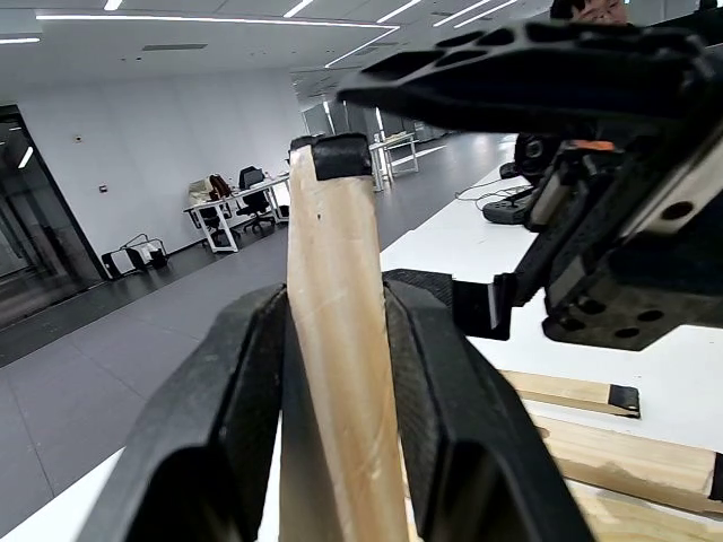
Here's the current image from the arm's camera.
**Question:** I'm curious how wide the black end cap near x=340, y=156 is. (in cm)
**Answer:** Approximately 1.7 cm.

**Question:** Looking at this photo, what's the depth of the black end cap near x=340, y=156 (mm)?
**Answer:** It's about 101 mm away.

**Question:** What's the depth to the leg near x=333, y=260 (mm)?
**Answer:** About 95 mm from the camera.

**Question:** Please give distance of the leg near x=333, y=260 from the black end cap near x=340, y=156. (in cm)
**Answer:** Roughly 3.2 cm.

